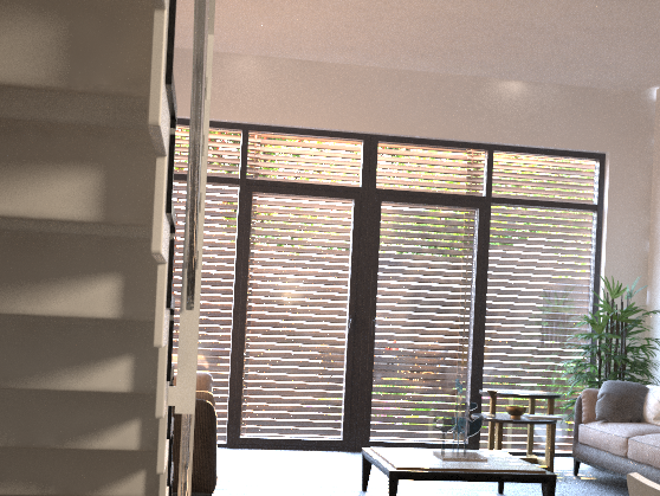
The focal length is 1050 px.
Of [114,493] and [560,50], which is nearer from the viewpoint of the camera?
[114,493]

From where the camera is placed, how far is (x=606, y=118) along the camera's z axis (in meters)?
9.88

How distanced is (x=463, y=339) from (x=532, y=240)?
3.80ft

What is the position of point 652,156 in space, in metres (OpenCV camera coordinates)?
(3.08, -0.87, 9.92)

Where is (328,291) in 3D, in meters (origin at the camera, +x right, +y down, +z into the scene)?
(-0.01, 0.40, 9.62)

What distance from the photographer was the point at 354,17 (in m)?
7.86

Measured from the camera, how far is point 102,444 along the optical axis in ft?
8.90

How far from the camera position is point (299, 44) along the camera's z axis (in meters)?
8.72

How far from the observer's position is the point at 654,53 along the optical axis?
8.29 metres

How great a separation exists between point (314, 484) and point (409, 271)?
2.89m

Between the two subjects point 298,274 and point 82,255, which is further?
point 298,274

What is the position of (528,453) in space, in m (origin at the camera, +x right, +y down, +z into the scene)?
(1.81, 1.88, 9.39)

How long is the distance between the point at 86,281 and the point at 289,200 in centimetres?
750

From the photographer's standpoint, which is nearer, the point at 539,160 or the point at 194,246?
the point at 194,246

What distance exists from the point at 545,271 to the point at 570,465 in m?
1.89

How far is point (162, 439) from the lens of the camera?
8.81ft

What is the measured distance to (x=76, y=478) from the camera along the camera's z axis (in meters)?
2.98

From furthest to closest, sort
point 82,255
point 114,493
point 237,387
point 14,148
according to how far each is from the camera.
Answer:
point 237,387 > point 114,493 > point 82,255 > point 14,148

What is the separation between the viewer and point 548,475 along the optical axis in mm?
6281

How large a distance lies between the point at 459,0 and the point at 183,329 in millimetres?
5111

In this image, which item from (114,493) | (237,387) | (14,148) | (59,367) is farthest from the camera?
(237,387)

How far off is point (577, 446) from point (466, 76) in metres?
3.57

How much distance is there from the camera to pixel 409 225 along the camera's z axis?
9.76 metres
